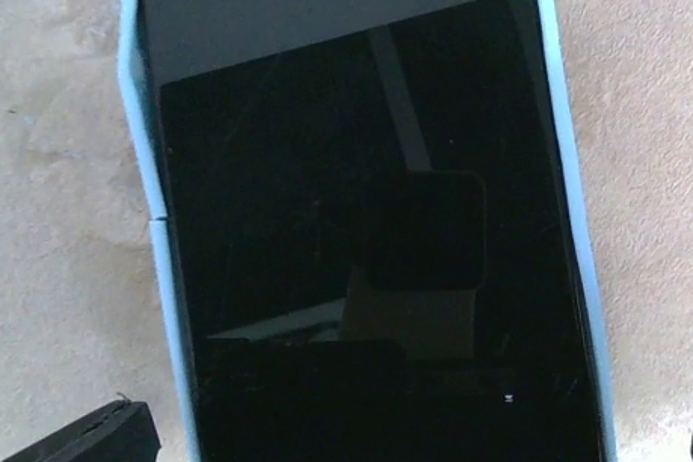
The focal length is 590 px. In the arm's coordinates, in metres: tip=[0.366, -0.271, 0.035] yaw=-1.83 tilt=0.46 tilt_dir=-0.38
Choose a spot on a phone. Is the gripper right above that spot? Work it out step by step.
Phone: pixel (385, 314)
Spot straight below the gripper: (421, 414)
Offset right in the image: about -0.006 m
Offset up in the image: about 0.017 m
Image right, in the arm's axes = (cos(yaw), sin(yaw)) = (cos(-1.83), sin(-1.83)) = (-0.256, -0.967)
Image up, in the arm's axes = (-sin(yaw), cos(yaw)) = (0.967, -0.256)
Move = offset right * image right + offset up * image up = -0.006 * (-0.256, -0.967) + 0.017 * (0.967, -0.256) = (0.018, 0.001) m
Target = tip + move = (0.366, -0.271) + (0.018, 0.001) = (0.384, -0.270) m
Distance to move = sqrt(0.018^2 + 0.001^2) = 0.018 m
Lined up (within 0.02 m)? 0.018 < 0.02, so yes
